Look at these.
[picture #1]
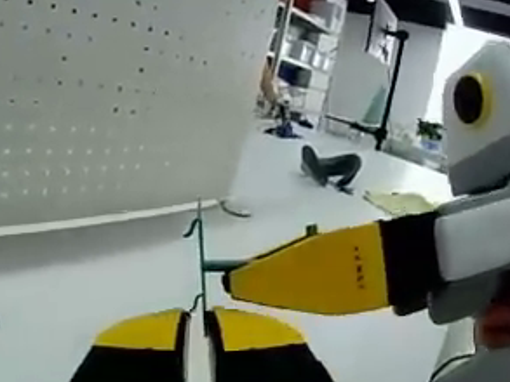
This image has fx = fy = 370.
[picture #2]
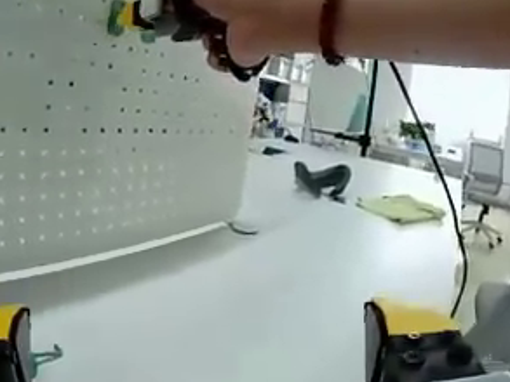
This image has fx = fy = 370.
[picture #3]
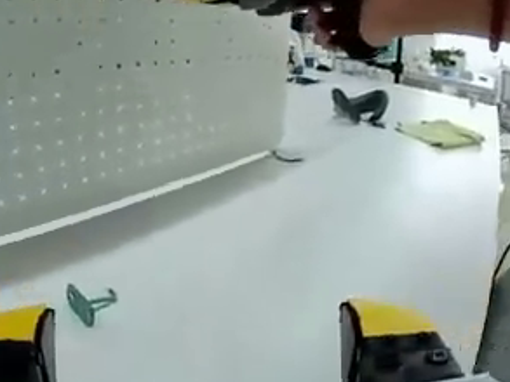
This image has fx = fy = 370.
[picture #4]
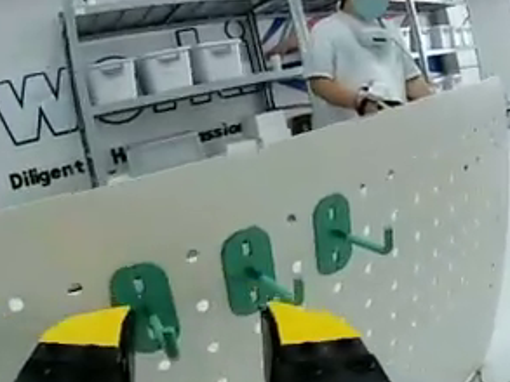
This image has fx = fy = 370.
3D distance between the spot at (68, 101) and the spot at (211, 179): 96.7 in.
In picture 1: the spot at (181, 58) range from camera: 17.7 in.
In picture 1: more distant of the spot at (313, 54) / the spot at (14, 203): The spot at (313, 54).
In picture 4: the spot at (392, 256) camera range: 8.9 in.
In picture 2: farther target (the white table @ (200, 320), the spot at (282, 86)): The spot at (282, 86).
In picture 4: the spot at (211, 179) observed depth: 6.1 in.
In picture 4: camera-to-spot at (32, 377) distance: 2.6 in.
